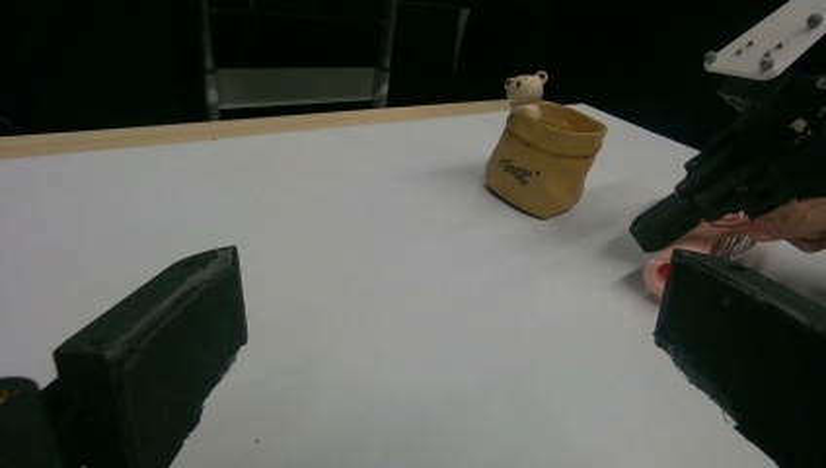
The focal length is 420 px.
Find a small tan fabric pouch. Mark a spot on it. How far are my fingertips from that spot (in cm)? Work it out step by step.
Where the fingertips would meet: pixel (448, 261), depth ≈ 11.4 cm
Small tan fabric pouch: pixel (546, 151), depth ≈ 32.5 cm
Ahead = object depth - fingertip depth = 32.5 - 11.4 = 21.1 cm
Right of the fingertips ≈ 9.3 cm
Down from the fingertips ≈ -7.1 cm
Distance = √(ahead² + right² + down²) = √(21.1² + 9.3² + (-7.1)²) = 24.1 cm
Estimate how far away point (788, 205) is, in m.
0.263
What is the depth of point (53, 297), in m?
0.208
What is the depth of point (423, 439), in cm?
17.8
